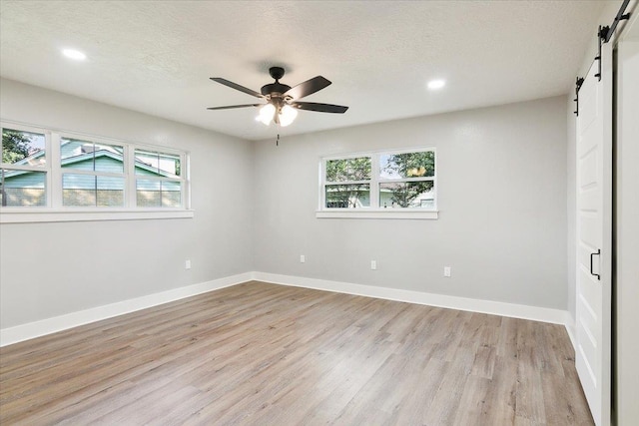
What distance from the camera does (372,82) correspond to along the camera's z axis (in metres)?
3.36

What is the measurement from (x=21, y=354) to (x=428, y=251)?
4.56 metres

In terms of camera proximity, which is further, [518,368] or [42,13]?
[518,368]

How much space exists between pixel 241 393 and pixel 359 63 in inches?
111

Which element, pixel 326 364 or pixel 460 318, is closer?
pixel 326 364

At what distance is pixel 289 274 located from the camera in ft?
19.2

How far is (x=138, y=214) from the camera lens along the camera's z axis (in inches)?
173

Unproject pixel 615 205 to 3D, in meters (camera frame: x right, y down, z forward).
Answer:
(1.58, -0.04, 1.77)

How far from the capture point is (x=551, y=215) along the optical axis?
12.6 ft

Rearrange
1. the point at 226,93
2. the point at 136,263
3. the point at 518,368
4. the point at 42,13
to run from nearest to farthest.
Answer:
the point at 42,13 → the point at 518,368 → the point at 226,93 → the point at 136,263

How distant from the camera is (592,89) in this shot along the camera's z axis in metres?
2.15

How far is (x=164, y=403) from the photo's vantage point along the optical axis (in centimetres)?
224

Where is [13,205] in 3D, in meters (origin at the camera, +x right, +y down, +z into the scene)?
(-3.12, -0.08, 3.38)

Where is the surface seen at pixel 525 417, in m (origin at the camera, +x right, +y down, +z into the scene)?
(1.31, 1.30, 2.10)

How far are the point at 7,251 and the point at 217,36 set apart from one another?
3.00 metres

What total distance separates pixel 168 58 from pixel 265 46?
90cm

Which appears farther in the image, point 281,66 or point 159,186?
point 159,186

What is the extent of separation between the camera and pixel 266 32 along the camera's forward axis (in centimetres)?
240

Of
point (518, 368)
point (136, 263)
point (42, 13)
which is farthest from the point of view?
point (136, 263)

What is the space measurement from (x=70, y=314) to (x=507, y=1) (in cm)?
494

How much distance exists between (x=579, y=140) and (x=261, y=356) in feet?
10.5

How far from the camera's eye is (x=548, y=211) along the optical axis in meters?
3.86

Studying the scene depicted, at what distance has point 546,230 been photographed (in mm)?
3867
